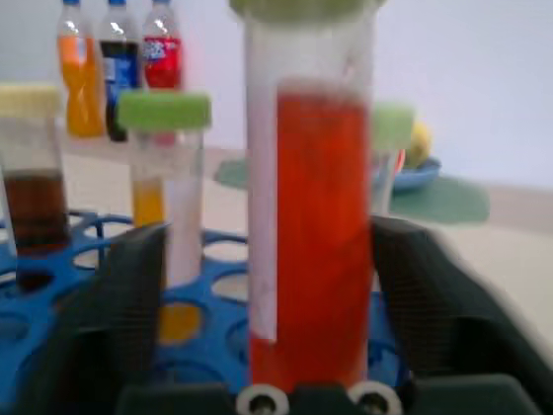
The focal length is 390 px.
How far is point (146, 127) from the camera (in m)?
0.133
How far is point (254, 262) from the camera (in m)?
0.088
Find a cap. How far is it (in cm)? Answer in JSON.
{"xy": [152, 112], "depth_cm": 13.0}
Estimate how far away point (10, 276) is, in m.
0.169
